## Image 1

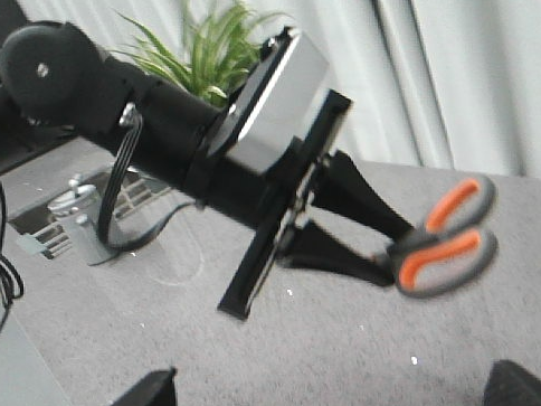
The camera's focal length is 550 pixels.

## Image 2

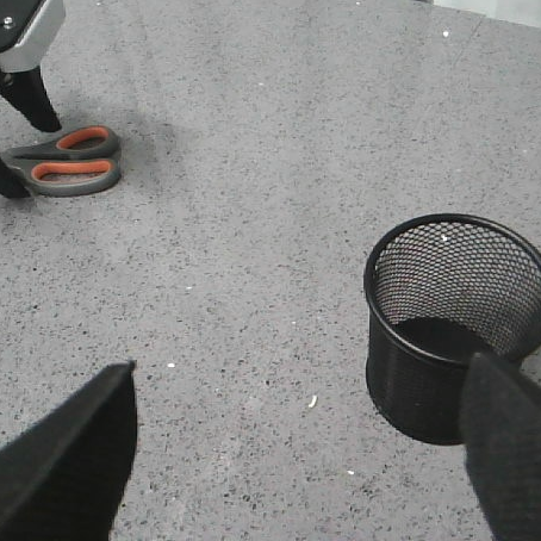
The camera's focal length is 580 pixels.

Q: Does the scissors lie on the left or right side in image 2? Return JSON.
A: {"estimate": "left"}
